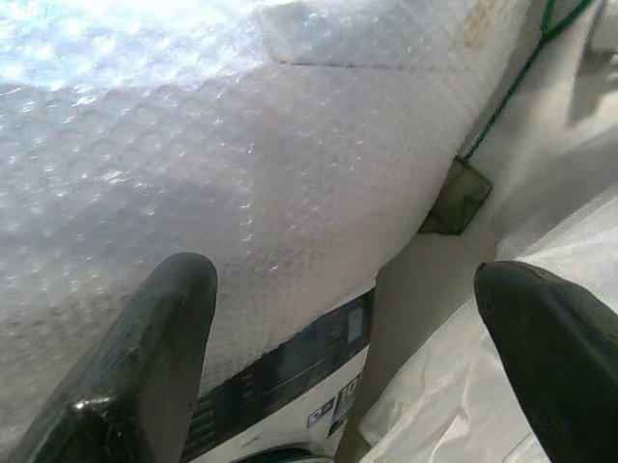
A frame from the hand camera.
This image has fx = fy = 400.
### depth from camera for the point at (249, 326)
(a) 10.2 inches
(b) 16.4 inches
a

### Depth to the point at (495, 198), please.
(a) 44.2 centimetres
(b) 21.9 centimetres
a

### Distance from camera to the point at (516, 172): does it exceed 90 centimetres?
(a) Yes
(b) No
b

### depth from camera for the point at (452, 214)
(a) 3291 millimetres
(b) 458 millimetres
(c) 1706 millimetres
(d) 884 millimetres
b

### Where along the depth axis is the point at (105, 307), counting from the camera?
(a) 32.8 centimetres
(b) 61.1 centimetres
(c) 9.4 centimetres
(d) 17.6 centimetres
d

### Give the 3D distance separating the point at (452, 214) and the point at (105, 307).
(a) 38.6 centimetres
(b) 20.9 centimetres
a

